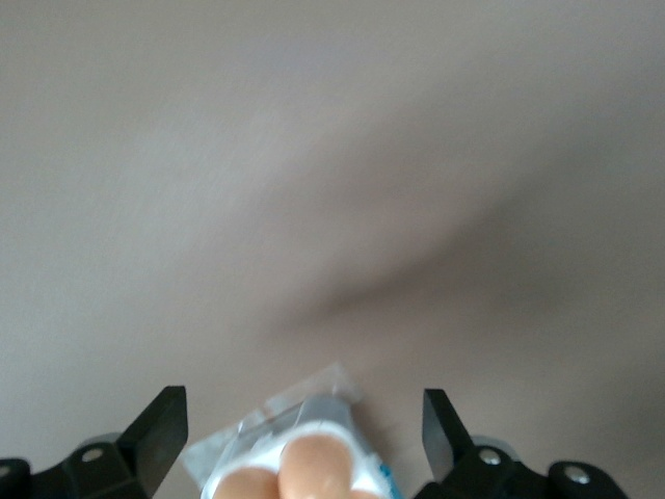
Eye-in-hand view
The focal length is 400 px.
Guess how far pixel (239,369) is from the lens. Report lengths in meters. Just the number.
0.258
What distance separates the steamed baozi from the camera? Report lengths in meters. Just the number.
Steamed baozi not found
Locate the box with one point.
(272,428)
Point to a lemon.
Not in the image
